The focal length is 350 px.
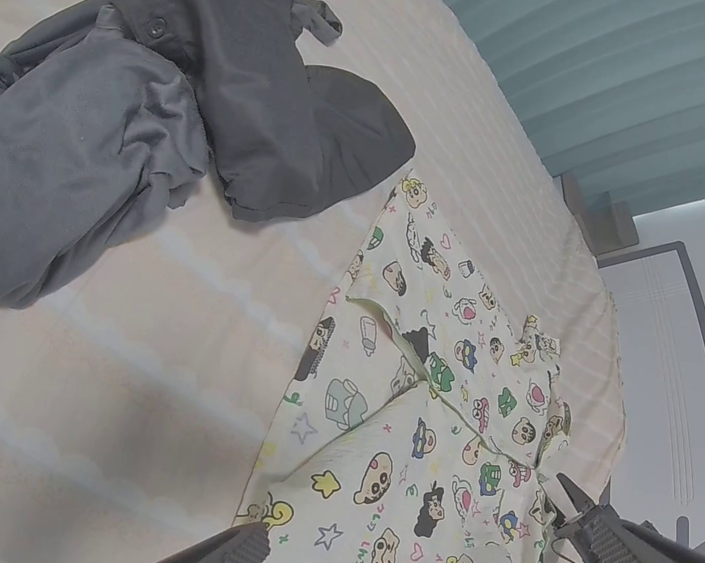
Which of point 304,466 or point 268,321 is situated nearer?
point 304,466

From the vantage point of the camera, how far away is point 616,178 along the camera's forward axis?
55.33 inches

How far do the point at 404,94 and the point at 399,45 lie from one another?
0.463ft

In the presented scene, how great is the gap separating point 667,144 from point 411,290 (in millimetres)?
1668

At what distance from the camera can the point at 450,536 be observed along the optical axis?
31.0 centimetres

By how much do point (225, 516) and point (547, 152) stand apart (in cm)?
180.2

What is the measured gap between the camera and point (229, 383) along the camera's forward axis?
0.232m

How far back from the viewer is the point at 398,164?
424 millimetres

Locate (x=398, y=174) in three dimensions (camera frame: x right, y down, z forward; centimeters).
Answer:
(5.6, -14.1, 45.0)

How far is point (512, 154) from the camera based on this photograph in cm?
90.2

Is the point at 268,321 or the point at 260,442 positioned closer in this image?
the point at 260,442

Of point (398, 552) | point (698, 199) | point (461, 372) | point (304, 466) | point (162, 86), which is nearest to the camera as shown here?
point (162, 86)

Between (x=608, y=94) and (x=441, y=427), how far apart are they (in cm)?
156.1

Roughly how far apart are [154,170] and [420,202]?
333mm

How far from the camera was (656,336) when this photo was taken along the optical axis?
38.14 inches

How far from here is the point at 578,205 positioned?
146.3cm

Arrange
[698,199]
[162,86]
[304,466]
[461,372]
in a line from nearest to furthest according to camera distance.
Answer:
[162,86], [304,466], [461,372], [698,199]

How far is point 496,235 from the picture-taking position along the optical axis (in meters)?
0.632

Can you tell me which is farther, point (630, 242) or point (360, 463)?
point (630, 242)

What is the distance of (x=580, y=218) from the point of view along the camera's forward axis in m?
1.389

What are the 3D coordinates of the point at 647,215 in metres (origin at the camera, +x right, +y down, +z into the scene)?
(1.456, -0.420, 1.372)

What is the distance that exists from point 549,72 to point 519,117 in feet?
0.805

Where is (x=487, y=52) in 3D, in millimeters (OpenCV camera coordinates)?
(493, -964, 1250)
